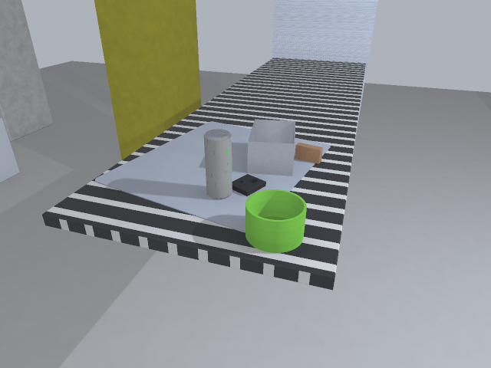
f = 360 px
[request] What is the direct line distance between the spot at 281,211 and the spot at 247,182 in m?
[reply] 0.14
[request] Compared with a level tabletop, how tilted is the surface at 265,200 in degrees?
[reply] 90
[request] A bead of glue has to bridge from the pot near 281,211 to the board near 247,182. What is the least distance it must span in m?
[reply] 0.09
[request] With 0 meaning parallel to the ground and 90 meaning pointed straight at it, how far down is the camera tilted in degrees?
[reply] 29
